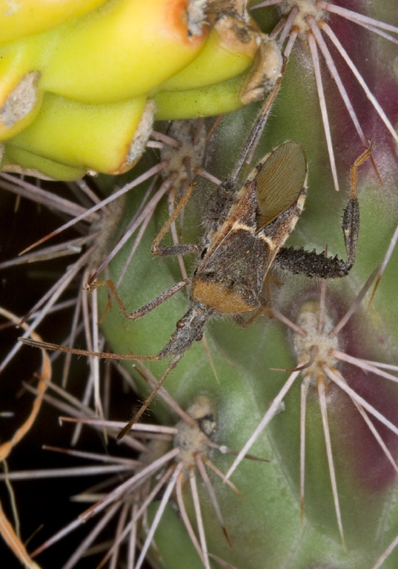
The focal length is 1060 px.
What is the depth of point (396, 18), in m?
0.078
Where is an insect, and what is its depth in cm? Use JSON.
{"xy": [242, 248], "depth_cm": 8.4}
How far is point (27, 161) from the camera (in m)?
0.076
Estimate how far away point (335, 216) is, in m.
0.081
